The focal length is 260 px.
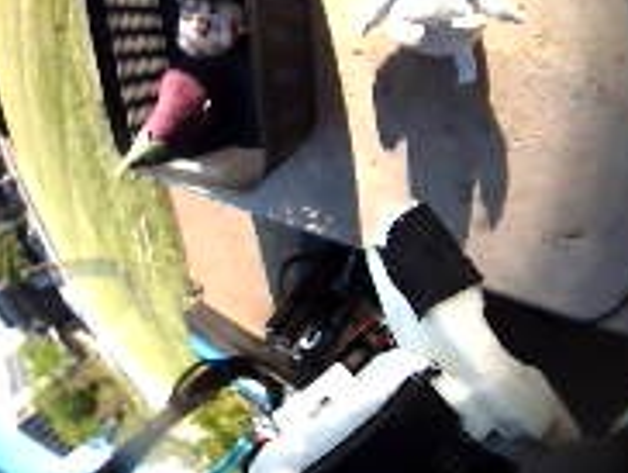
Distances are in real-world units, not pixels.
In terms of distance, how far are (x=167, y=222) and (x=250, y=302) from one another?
2.745 feet

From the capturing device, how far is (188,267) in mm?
1939

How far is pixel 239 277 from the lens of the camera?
1.64 meters

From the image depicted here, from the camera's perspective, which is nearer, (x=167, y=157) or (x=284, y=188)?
(x=167, y=157)

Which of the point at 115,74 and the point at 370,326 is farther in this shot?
the point at 370,326

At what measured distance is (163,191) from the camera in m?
1.54

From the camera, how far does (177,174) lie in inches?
11.78

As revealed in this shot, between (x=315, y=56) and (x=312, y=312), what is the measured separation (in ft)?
1.22

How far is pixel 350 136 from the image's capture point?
32.5 centimetres

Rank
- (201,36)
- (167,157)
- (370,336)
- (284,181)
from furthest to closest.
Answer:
1. (370,336)
2. (284,181)
3. (167,157)
4. (201,36)

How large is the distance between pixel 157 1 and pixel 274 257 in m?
1.21

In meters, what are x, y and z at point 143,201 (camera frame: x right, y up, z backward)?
(-1.284, 0.242, -1.698)

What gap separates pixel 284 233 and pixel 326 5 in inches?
40.81

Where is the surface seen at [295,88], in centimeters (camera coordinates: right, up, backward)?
(-1.3, 15.4, -24.9)

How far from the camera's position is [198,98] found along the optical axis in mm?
296

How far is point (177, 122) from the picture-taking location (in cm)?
29.9

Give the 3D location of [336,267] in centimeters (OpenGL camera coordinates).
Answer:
(4.4, -6.0, -52.4)

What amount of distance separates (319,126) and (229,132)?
15.1 centimetres

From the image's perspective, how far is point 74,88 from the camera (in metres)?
1.35

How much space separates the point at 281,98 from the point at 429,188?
211mm

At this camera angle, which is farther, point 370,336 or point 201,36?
point 370,336

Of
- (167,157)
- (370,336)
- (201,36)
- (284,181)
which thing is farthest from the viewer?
(370,336)

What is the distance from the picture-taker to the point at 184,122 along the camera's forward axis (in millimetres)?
309
